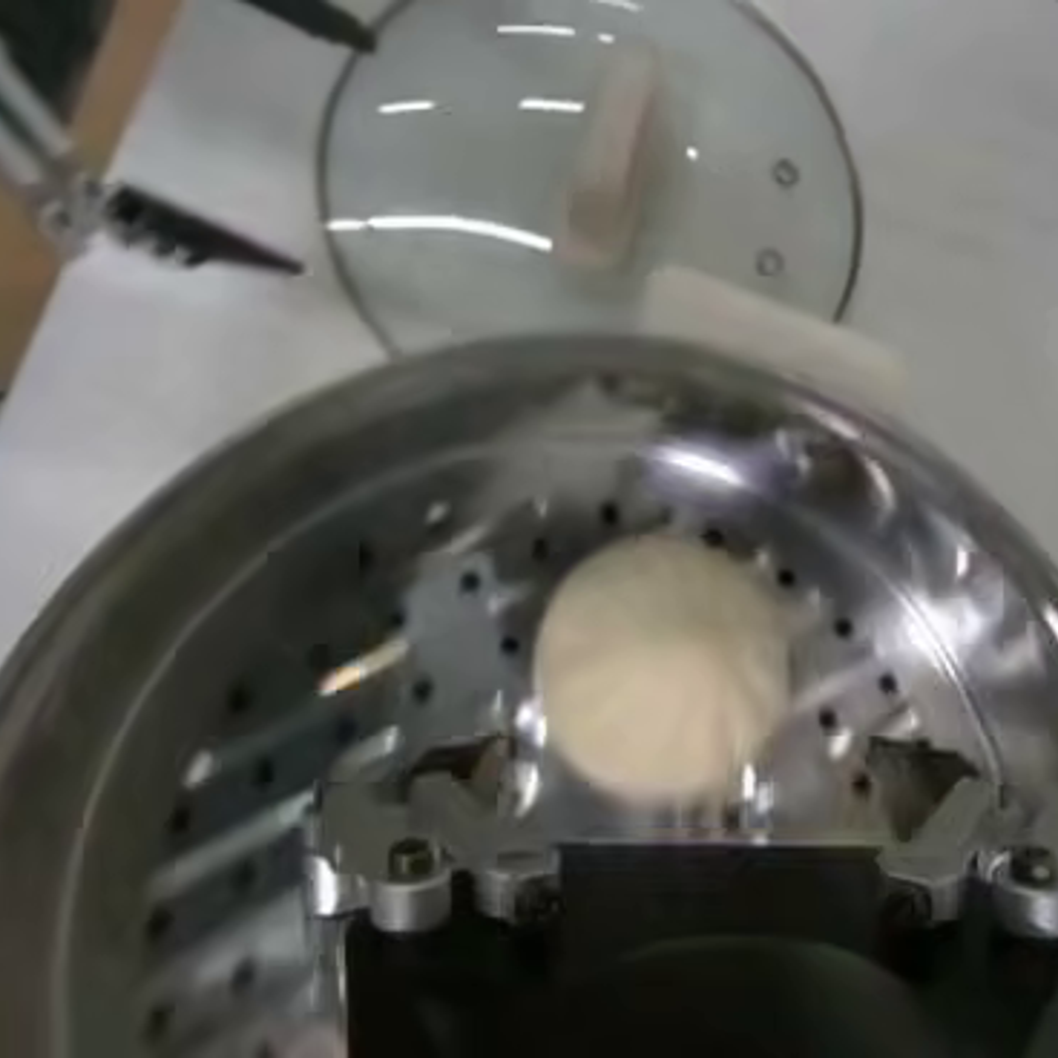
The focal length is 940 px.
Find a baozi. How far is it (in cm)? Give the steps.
Location: (662, 662)
Edges: (601, 790), (720, 550)
Span in the image = √((720 - 601)² + (790 - 550)²) = 268 px
Real span ≈ 7.6 cm
Depth = focal length · real span / span in the image = 940 · 7.6 / 268 = 26.7 cm
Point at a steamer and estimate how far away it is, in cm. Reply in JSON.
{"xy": [173, 691], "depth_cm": 26.5}
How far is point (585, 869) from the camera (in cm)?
15.7
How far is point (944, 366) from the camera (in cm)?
50.6
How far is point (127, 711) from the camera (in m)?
0.25
